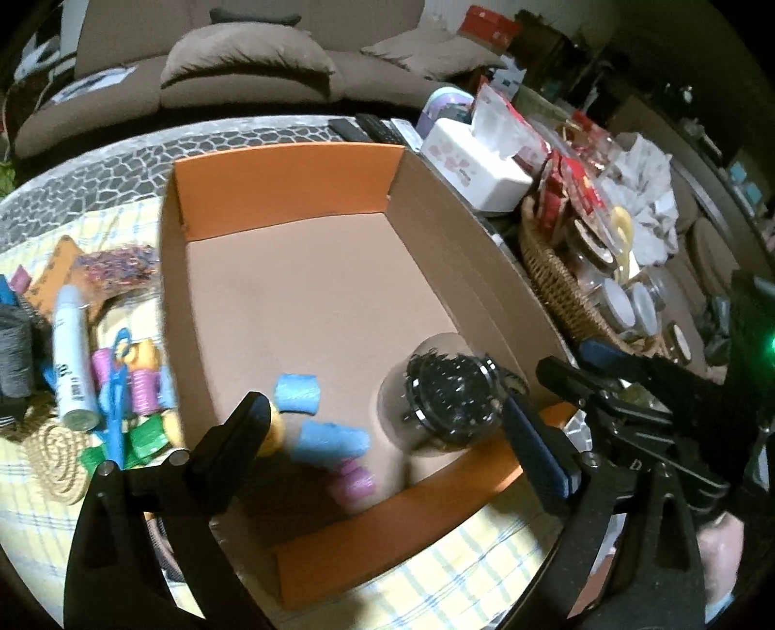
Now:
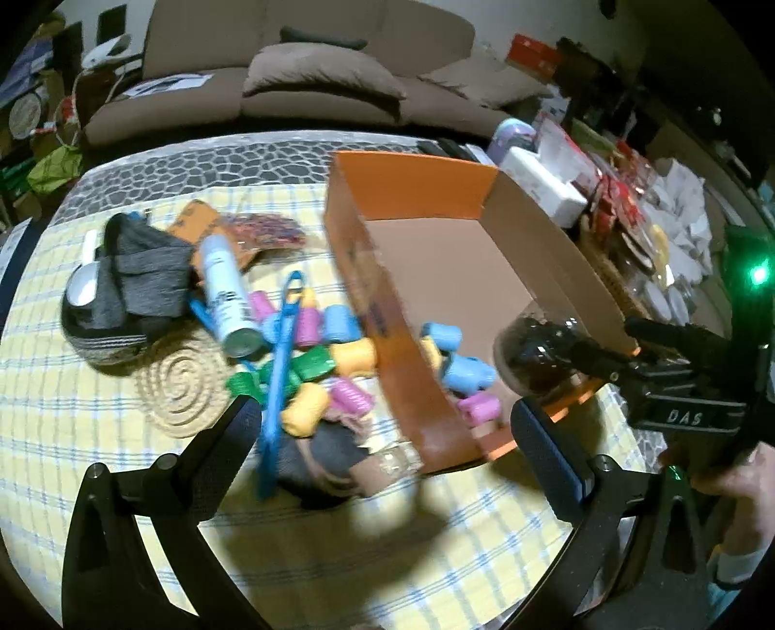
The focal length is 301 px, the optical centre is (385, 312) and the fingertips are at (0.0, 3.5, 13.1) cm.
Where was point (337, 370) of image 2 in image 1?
[173, 444]
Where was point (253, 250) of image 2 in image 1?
[99, 298]
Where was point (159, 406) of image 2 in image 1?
[46, 473]
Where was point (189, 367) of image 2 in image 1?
[57, 436]
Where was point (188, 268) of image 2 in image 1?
[26, 346]
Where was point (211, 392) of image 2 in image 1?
[75, 465]
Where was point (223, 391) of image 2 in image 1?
[81, 465]
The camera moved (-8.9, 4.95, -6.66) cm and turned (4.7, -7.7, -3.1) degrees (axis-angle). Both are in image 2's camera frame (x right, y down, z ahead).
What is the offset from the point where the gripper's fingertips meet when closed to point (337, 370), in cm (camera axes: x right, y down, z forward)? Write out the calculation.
Same point in image 1: (173, 444)
Lens distortion: too large to triangulate
Depth ≈ 22.6 cm
Right of the camera = (x - centre x) × depth / focal length = (337 - 385) × 22.6 / 301 = -3.6 cm
Down from the camera = (y - centre y) × depth / focal length = (370 - 312) × 22.6 / 301 = 4.4 cm
Offset = (right, down, depth) - fingertips = (-3.6, 4.4, 22.6) - (0.0, 3.5, 13.1) = (-3.6, 0.9, 9.5) cm
Is that point where the fingertips would close? no
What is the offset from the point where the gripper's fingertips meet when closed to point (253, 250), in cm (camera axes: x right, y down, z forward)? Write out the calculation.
Same point in image 1: (99, 298)
Lens distortion: too large to triangulate
Depth ≈ 26.5 cm
Right of the camera ≈ -12.7 cm
Down from the camera ≈ -6.0 cm
Offset = (right, down, depth) - fingertips = (-12.7, -6.0, 26.5) - (0.0, 3.5, 13.1) = (-12.7, -9.5, 13.4) cm
Is that point where the fingertips would close? no
